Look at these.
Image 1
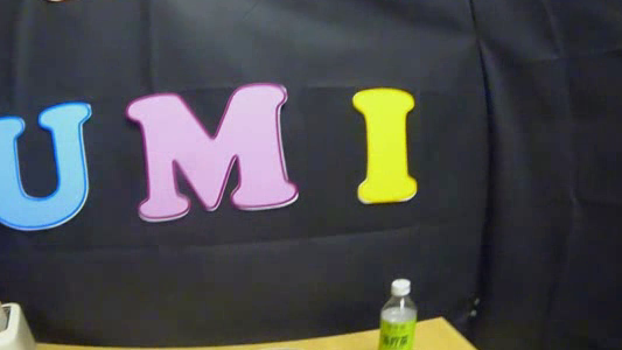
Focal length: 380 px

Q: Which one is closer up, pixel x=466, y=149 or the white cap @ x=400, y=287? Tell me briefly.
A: Should be the white cap @ x=400, y=287.
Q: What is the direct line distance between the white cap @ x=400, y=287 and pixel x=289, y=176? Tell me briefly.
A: About 36.0 centimetres.
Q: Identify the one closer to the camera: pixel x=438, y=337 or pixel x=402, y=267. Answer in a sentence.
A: It's pixel x=438, y=337.
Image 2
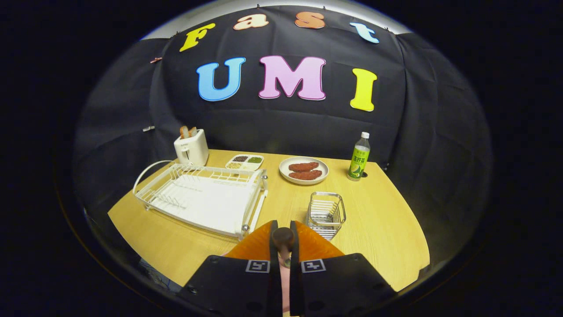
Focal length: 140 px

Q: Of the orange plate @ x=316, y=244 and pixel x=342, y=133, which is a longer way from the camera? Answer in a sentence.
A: Pixel x=342, y=133 is farther.
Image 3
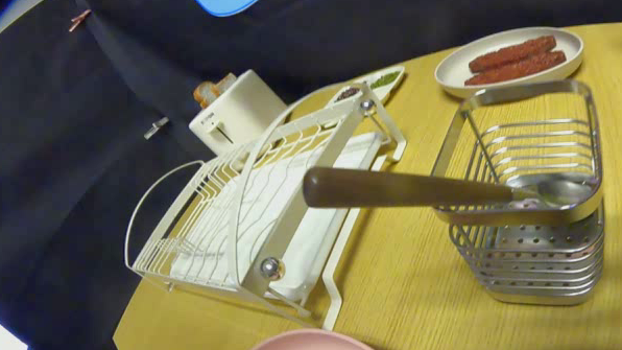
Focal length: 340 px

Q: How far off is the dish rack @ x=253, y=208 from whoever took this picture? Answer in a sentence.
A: I'd say 51.2 centimetres.
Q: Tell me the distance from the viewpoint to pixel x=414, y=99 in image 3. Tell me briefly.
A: Approximately 46.4 centimetres.
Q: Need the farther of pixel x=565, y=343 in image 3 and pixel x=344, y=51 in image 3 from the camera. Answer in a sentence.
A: I think pixel x=344, y=51 in image 3.
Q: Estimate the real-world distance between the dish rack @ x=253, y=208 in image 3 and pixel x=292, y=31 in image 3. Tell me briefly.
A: About 47.6 centimetres.
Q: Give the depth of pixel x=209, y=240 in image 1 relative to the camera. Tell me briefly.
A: Roughly 75.2 centimetres.
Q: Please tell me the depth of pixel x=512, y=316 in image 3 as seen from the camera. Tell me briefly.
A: Somewhere near 15.5 centimetres.
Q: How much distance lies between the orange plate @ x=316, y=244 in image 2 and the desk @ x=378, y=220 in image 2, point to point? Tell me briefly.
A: Around 36.7 centimetres, point to point.
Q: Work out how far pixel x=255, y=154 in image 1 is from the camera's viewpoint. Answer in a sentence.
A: It's roughly 78.1 centimetres from the lens.
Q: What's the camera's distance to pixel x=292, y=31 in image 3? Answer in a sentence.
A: Its depth is about 72.4 centimetres.
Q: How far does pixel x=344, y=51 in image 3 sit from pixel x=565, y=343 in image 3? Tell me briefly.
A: Close to 72.1 centimetres.
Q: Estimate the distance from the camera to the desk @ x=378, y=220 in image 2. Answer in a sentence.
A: The depth is 32.9 centimetres.
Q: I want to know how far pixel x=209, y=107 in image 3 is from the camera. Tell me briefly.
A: Close to 61.2 centimetres.
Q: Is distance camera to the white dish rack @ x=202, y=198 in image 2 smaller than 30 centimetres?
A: no
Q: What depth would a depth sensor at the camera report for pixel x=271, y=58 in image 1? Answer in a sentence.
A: It's 80.6 centimetres away.
